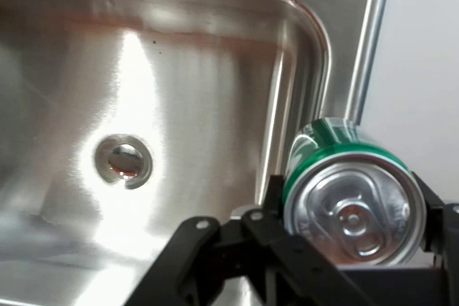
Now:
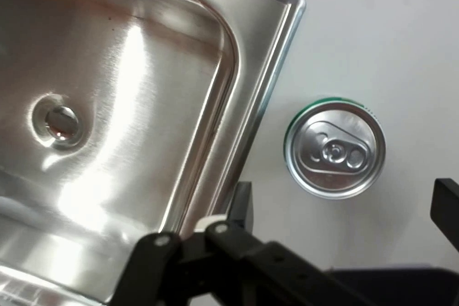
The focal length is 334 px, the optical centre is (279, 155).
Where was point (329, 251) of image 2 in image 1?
out of view
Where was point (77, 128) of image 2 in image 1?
[142, 163]
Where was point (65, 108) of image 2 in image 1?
[125, 146]
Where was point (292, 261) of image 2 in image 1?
on the gripper
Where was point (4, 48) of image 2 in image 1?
[52, 99]
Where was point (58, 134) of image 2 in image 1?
[122, 173]
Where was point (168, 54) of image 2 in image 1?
[224, 64]
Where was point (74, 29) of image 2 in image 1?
[120, 61]
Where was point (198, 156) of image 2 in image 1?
[279, 164]
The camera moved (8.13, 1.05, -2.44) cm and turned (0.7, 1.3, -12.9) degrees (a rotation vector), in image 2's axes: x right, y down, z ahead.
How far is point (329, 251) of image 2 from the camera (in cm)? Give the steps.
In image 1: out of view, so can't triangulate
Estimated depth ≈ 30.4 cm
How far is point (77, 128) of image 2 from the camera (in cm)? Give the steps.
In image 1: (142, 163)
Lens distortion: small
Corrected for the turn = (142, 163) rotated by (-0.7, -1.3, 12.9) degrees = (134, 135)
Shift in x = 134 - 77 = 57 px
Pixels from centre = 134 - 279 = -145 px
Depth = (focal length × move right - pixels from centre × move ahead) / shift = (334 × 8.13 - (-145) × (-2.44)) / 57 = (2715.42 - 353.8) / 57 = 2361.62 / 57 = 41.4 cm
